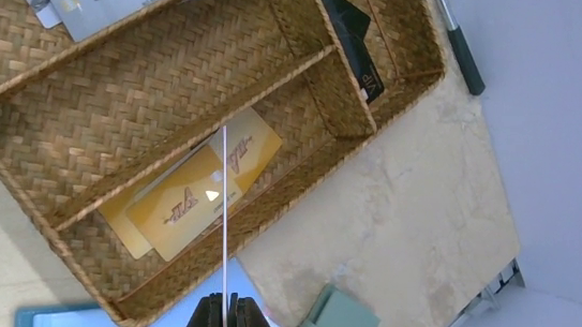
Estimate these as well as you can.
depth from camera for the gold credit card seen at (178, 209)
=> Around 37.1 centimeters.
The gold credit card seen at (178, 209) — how wide is it in reality?
=> It measures about 5.1 centimeters.
Determine the length of the gold credit card seen at (178, 209).
=> Approximately 8.1 centimeters.
